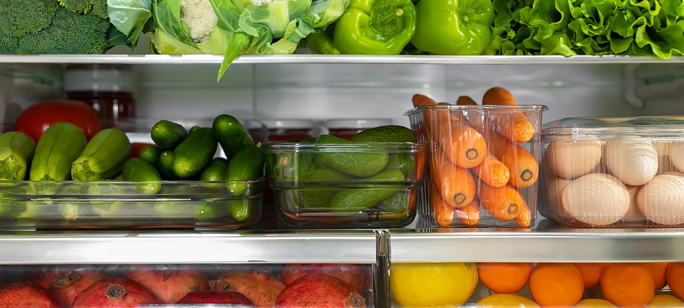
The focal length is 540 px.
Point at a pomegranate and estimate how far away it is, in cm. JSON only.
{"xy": [327, 269], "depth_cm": 54.9}
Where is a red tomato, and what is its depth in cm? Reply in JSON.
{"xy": [57, 115], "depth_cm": 69.5}
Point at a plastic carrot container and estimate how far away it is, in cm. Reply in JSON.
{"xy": [480, 163], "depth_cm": 54.2}
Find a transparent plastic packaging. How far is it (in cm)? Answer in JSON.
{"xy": [347, 190], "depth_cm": 54.7}
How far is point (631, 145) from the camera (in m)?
0.540
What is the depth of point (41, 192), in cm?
52.3
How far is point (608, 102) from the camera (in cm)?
76.6
